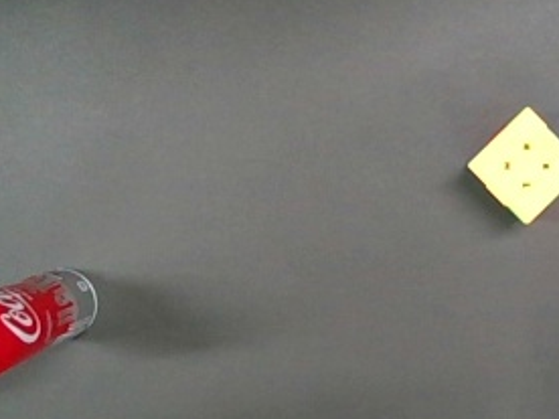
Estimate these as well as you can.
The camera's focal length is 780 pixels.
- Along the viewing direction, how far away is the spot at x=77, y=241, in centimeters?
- around 61.7 centimeters
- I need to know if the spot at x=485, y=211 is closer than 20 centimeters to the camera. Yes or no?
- no
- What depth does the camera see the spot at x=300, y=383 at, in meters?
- around 0.592 meters
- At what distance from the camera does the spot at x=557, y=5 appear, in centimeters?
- around 53.3 centimeters
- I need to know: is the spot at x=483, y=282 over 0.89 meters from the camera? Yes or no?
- no
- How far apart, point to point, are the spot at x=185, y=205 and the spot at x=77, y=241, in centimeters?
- around 8.6 centimeters
